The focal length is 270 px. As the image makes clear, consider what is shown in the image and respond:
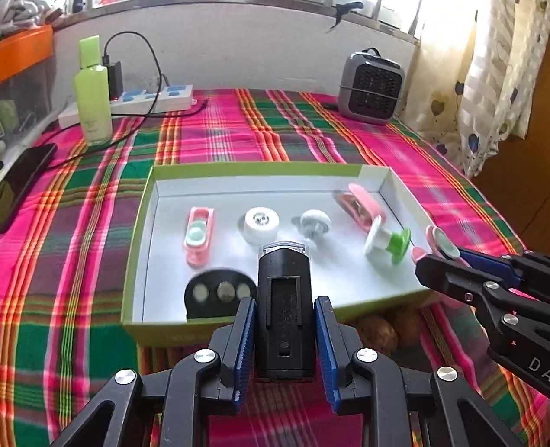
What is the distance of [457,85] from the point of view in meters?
0.55

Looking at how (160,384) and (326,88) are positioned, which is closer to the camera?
(160,384)

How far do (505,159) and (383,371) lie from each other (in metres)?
1.12

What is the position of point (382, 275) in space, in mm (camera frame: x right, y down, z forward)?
(88, 42, 204)

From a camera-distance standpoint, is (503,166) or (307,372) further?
(503,166)

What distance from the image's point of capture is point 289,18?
481 mm

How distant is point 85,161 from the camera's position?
10.75 inches

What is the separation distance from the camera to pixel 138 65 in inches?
18.23

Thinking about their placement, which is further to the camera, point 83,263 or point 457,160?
point 457,160

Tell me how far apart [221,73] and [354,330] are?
613mm

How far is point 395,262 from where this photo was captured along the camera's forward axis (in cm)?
20.4

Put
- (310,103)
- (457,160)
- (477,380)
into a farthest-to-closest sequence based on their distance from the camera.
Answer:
(457,160), (310,103), (477,380)

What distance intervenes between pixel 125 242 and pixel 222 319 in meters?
0.12

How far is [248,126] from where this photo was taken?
371mm

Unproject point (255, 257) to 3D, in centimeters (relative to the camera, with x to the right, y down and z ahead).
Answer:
(-1.5, 2.6, 20.2)

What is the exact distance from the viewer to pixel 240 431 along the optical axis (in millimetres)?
114

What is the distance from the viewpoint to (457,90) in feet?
1.84

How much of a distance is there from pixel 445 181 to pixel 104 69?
51.7cm

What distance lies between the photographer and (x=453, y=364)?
150 millimetres

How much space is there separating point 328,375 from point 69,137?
0.47m

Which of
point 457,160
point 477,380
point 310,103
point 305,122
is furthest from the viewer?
point 457,160

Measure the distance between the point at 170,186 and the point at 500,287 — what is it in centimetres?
25.3

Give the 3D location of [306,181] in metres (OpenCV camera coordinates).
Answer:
(0.030, -0.041, 0.258)
